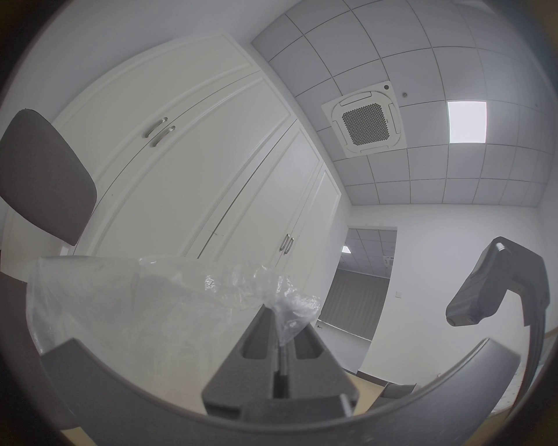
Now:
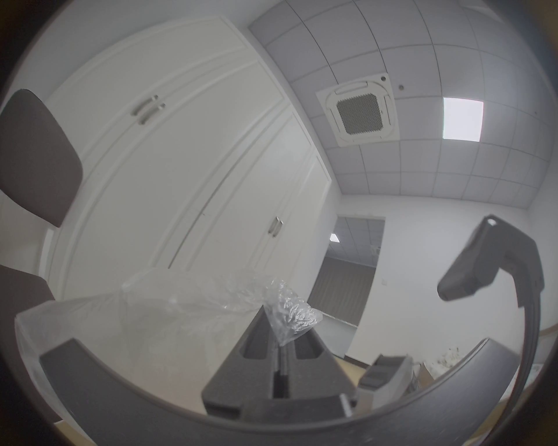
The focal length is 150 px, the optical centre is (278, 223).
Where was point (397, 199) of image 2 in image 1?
[408, 208]
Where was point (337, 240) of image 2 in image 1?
[349, 252]
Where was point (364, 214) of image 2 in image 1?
[376, 225]
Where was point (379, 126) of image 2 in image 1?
[385, 135]
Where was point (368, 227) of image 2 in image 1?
[380, 238]
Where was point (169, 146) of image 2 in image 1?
[181, 167]
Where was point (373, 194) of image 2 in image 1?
[383, 203]
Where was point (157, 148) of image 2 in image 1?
[169, 169]
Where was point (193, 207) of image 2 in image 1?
[205, 227]
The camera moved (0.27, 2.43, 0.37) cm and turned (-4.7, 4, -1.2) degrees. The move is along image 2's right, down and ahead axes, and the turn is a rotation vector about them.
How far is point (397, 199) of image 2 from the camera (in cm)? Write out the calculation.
In image 1: (408, 208)
Lens distortion: too large to triangulate
Depth by eye ≈ 216.1 cm
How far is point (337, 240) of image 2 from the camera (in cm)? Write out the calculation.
In image 1: (349, 252)
Lens distortion: small
With the camera's turn undone = (349, 252) rotated by (4.7, -4, 1.2) degrees = (335, 240)
Disparity in x = 335 − 337 = -2 px, too small to triangulate
Depth by eye ≈ 500.3 cm
